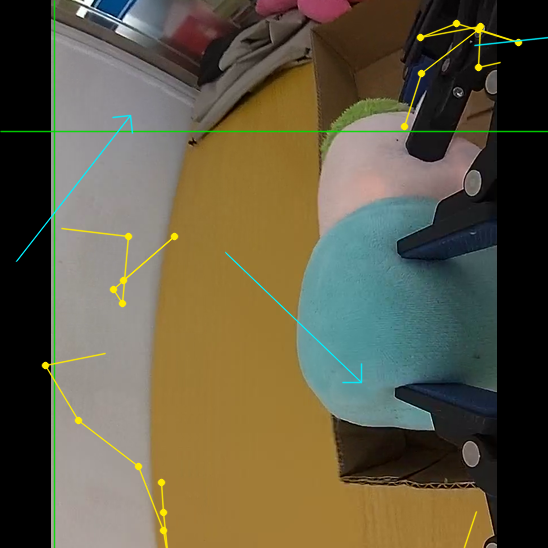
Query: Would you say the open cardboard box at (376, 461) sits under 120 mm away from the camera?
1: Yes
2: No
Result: 2
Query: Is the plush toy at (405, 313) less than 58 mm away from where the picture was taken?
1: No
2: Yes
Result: 1
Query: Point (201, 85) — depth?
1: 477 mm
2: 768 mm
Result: 2
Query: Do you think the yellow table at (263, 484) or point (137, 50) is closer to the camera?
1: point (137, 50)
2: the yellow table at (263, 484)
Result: 2
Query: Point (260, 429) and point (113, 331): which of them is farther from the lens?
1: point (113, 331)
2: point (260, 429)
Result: 1
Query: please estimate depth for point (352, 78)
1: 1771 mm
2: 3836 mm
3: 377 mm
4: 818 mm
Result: 3
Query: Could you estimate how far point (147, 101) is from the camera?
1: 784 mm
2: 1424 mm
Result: 1
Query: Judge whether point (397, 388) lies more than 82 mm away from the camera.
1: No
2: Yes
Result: 2
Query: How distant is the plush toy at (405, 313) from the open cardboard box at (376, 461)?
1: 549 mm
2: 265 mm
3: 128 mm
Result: 3
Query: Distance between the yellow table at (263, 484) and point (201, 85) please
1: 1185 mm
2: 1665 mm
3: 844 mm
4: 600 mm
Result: 3
